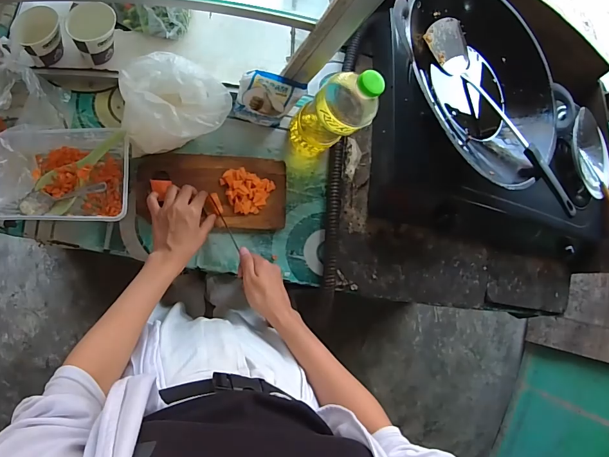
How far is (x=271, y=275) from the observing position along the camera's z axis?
556 mm

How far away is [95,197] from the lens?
54.3 cm

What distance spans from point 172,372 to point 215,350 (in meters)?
0.054

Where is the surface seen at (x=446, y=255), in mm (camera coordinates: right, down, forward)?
(288, 51, 756)

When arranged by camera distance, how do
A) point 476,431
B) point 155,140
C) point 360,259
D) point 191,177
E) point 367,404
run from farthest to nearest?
point 476,431, point 360,259, point 191,177, point 155,140, point 367,404

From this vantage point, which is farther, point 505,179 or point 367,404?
point 505,179

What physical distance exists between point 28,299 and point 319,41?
51.55 inches

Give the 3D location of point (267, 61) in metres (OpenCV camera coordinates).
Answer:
(-0.049, -0.276, 0.619)

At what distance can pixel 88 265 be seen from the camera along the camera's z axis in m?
1.239

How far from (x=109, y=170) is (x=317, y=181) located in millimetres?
343

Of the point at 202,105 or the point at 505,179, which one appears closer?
the point at 202,105

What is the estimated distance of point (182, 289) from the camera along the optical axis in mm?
1226

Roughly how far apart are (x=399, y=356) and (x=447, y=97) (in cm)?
152.2

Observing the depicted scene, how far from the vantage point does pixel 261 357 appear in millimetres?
442

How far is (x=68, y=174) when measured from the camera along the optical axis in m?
0.494

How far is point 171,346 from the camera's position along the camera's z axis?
42.7cm

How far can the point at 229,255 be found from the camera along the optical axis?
624mm

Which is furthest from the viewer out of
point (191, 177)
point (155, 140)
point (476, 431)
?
point (476, 431)

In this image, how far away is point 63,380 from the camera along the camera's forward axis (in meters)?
0.303

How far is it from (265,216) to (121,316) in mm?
287

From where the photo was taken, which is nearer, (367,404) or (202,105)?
(367,404)

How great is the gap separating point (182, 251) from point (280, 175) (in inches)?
8.41

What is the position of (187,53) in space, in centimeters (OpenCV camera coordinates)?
(-17.3, -28.3, 57.2)
